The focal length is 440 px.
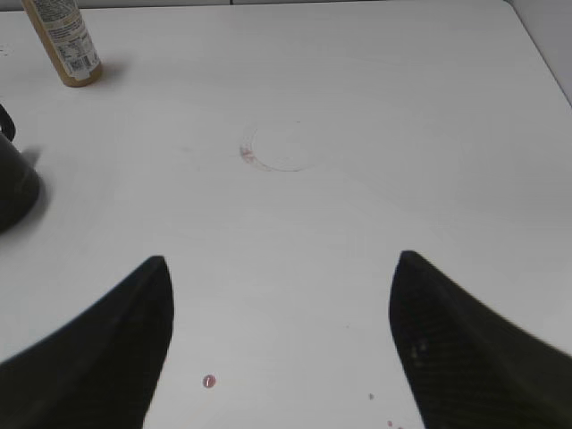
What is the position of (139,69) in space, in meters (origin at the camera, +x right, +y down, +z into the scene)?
(-0.182, -0.159, 0.543)

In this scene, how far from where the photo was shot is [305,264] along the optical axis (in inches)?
14.43

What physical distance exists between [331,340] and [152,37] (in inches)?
18.19

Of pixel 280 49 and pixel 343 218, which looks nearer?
pixel 343 218

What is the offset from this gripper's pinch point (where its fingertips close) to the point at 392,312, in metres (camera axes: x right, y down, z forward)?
(0.030, 0.006, -0.001)

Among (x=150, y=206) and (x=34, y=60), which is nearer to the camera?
(x=150, y=206)

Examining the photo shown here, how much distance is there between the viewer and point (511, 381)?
0.065 m

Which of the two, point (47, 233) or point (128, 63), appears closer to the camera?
point (47, 233)

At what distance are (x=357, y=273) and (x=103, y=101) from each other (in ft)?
1.154

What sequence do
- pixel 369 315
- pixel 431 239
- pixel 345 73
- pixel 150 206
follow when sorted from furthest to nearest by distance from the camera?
1. pixel 345 73
2. pixel 150 206
3. pixel 431 239
4. pixel 369 315

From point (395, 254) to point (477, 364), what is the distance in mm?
301

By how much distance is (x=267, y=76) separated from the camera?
52.7 centimetres

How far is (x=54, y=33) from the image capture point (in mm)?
471

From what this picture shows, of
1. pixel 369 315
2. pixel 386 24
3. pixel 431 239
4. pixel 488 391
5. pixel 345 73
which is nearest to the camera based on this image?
pixel 488 391

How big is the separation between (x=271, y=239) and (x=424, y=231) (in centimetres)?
13.4

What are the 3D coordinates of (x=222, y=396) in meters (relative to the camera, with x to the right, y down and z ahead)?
(-0.045, 0.137, 0.305)

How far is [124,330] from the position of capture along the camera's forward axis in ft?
0.288

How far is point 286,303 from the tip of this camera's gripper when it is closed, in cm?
23.1

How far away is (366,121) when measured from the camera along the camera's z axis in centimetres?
47.1

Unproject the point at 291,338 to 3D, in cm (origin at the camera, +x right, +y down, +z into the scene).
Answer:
(0.3, 10.5, 32.8)

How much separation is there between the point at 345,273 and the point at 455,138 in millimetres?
197

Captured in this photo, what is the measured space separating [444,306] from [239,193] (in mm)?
336

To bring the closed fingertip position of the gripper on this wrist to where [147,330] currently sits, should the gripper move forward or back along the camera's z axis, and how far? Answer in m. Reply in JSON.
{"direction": "back", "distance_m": 0.020}

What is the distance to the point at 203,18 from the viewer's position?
0.612 meters

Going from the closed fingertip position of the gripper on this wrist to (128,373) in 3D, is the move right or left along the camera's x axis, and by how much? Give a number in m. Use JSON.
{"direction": "left", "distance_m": 0.031}

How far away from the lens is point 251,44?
56.9 cm

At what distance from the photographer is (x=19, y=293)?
1.173 feet
